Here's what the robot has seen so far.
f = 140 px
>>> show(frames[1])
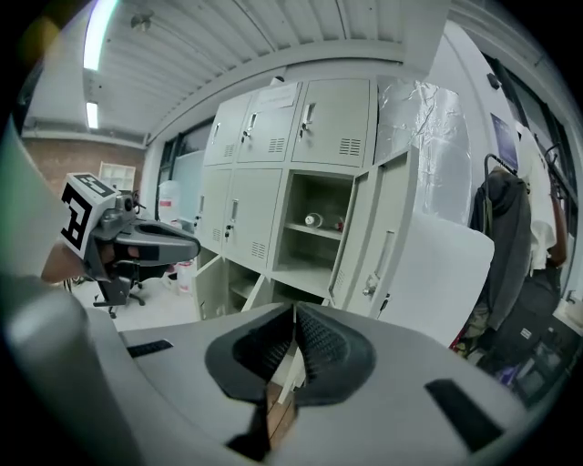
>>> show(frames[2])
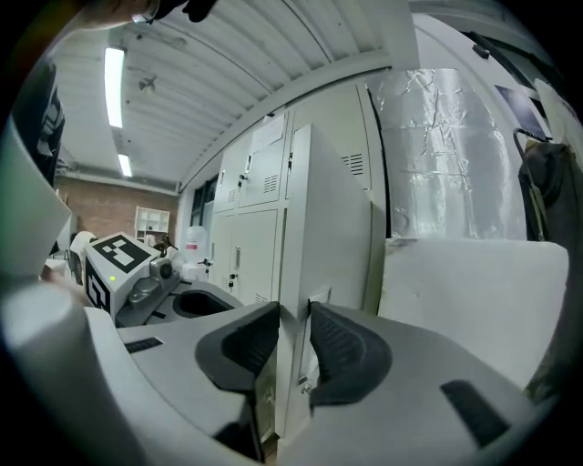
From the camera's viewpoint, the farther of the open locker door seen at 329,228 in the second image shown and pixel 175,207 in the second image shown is pixel 175,207 in the second image shown.
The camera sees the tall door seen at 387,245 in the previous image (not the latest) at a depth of 23 cm.
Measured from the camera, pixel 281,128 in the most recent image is 51 cm away.
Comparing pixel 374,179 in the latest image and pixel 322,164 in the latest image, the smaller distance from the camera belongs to pixel 322,164 in the latest image.
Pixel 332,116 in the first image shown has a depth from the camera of 42 cm.
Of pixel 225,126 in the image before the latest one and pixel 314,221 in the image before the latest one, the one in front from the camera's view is pixel 314,221 in the image before the latest one.
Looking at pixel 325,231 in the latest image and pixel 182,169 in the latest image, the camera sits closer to pixel 325,231 in the latest image.
